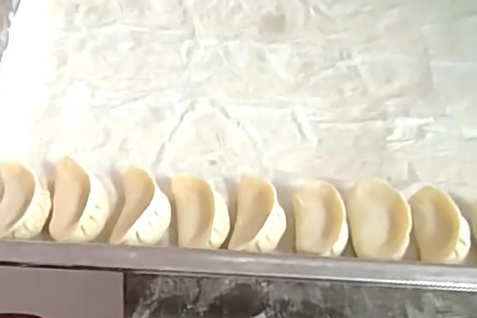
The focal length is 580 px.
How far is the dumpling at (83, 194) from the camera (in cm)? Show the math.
Edge pixels: (69, 157), (69, 242)
Real size ≈ 4.9 cm
Size in the image = 242 - 157 = 85 px
Distance = focal length * real size / size in the image = 580 * 4.9 / 85 = 33.4 cm
